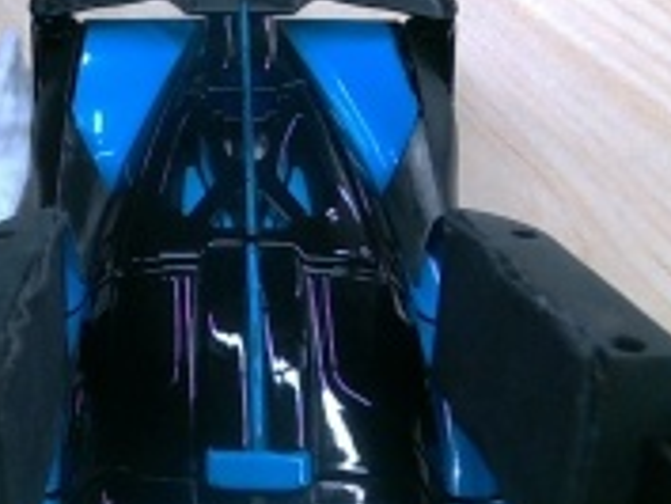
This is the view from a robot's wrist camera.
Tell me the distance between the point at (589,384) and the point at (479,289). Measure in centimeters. 1.8
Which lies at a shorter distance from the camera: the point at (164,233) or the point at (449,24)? point at (164,233)
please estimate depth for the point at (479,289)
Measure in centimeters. 8.6
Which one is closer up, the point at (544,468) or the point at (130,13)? point at (544,468)
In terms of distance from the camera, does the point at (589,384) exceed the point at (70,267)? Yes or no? No
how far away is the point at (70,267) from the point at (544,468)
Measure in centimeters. 5.5
